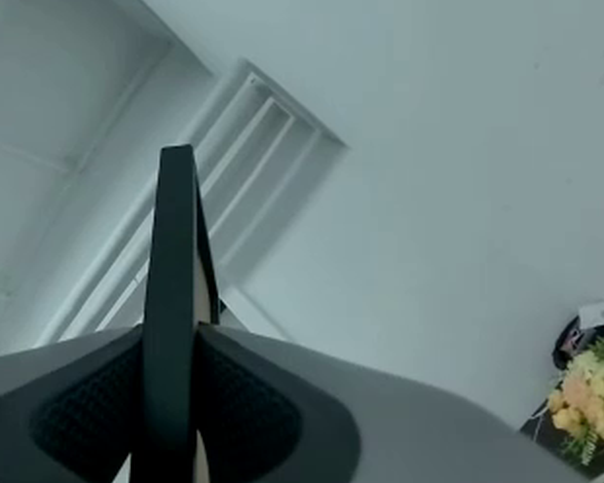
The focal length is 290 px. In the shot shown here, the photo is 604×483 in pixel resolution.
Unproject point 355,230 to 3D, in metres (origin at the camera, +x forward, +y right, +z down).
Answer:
(1.512, 0.257, -0.048)

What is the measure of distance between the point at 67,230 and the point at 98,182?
0.513 meters

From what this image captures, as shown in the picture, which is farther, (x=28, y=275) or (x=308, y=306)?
(x=28, y=275)

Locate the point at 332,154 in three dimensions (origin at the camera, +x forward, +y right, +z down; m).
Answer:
(1.576, 0.173, -0.444)

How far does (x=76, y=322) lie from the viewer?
1.341 meters

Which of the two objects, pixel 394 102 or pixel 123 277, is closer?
pixel 394 102

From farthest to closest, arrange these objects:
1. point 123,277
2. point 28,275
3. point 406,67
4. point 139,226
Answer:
point 28,275, point 123,277, point 139,226, point 406,67

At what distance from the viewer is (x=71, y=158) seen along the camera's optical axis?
1.819 meters

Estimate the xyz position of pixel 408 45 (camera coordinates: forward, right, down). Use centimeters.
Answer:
(58.5, 26.1, -39.8)

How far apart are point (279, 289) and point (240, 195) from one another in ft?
1.831

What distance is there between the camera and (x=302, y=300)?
1.534 meters

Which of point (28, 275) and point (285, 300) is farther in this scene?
point (28, 275)

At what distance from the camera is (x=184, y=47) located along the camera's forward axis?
1.761 m

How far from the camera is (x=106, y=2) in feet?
4.269

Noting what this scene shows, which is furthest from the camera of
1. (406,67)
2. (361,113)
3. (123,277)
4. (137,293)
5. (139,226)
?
(137,293)

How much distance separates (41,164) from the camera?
5.342 ft

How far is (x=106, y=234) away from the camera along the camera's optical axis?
174.0cm

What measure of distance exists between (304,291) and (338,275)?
17.7 cm

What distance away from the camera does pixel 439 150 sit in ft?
3.171

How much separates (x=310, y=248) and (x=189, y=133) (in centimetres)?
81.6

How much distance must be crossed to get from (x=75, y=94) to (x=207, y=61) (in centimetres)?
112.7

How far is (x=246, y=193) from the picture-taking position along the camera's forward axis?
165.7 centimetres

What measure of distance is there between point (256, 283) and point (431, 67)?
49.85 inches
